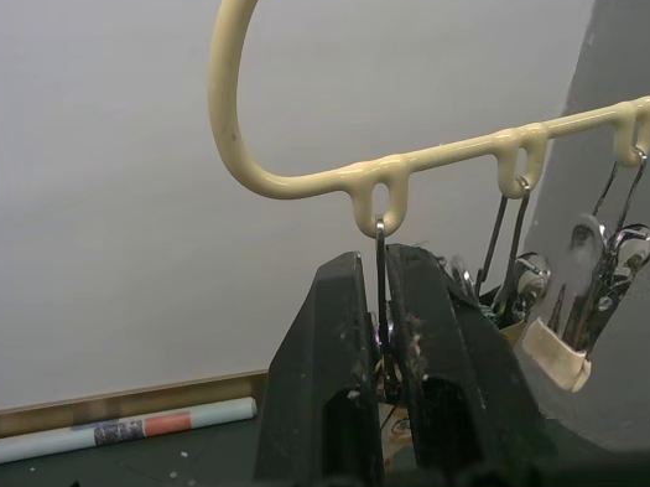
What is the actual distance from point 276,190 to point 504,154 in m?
0.067

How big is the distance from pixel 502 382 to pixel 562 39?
954 millimetres

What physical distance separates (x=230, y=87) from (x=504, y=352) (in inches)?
3.28

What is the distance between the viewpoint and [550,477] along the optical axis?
4.6cm

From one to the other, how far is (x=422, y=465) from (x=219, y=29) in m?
0.089

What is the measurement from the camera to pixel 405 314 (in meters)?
0.074

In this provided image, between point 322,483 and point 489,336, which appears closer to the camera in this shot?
point 322,483

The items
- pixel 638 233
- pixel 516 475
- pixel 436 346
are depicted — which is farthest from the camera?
pixel 638 233

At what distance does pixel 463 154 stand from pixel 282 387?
0.091 m

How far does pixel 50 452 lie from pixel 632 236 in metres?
1.025

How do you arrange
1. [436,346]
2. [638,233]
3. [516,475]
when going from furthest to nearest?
[638,233]
[436,346]
[516,475]

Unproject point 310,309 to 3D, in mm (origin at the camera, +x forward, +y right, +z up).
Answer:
(81, -2, -11)

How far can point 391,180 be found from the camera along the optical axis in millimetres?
122

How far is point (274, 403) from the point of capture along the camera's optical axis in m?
0.069

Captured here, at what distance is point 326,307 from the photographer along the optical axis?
0.080 metres

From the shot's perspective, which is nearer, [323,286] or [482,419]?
[482,419]

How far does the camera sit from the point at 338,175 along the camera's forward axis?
0.392ft

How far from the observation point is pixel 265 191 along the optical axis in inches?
4.87

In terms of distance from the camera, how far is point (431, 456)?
65 mm

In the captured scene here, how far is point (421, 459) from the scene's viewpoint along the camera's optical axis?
6.6 centimetres

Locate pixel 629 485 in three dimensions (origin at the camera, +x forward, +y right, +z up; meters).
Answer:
(0.044, 0.028, -0.022)

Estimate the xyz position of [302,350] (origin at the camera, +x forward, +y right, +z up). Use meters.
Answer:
(0.073, -0.003, -0.016)

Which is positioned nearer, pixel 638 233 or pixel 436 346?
pixel 436 346
